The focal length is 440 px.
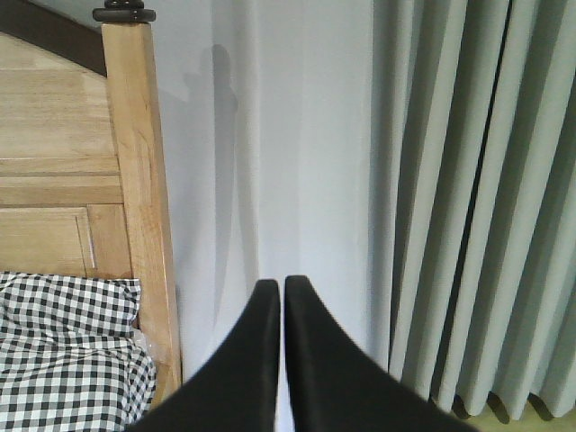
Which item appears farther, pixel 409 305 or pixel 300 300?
pixel 409 305

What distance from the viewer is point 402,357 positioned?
3.696 ft

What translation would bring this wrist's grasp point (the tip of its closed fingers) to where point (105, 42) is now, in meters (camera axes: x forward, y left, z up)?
(0.543, 0.256, 0.257)

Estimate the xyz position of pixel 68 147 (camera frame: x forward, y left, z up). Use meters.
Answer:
(0.737, 0.345, 0.081)

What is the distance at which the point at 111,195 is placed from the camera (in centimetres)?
76.5

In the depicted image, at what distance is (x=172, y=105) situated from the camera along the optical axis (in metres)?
0.847

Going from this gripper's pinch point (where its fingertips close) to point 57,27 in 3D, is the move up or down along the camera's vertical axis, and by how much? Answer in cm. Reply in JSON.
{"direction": "up", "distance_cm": 28.4}

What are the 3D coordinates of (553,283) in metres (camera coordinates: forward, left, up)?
(1.087, -0.661, -0.209)

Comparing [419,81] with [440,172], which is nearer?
[419,81]

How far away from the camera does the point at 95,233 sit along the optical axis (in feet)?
2.592

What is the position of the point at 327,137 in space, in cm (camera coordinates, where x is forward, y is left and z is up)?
(86.2, -9.2, 11.4)

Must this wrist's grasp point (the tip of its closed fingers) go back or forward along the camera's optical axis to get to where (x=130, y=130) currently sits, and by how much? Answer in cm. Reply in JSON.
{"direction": "forward", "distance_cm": 60.0}

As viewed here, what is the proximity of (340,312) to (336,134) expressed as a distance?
1.424ft

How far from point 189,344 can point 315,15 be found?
0.693m

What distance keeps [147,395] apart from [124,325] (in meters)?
0.125

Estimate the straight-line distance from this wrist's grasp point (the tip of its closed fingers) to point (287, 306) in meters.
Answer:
0.017

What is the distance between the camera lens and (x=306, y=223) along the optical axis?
0.957 meters

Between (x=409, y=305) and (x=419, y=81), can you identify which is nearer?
(x=419, y=81)

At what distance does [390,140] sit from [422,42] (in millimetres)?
206

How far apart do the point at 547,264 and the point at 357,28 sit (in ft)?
2.405

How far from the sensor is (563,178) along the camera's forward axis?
102.2 cm

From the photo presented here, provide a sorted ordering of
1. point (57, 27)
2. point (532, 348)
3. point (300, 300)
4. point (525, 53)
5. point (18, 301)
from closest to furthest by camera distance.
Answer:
point (300, 300) → point (57, 27) → point (18, 301) → point (525, 53) → point (532, 348)

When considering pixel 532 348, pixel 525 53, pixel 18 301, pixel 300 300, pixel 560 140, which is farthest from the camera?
pixel 532 348

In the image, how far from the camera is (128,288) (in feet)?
2.656

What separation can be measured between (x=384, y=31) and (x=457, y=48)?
148 millimetres

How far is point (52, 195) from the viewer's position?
30.06 inches

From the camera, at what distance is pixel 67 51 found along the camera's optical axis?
2.257 ft
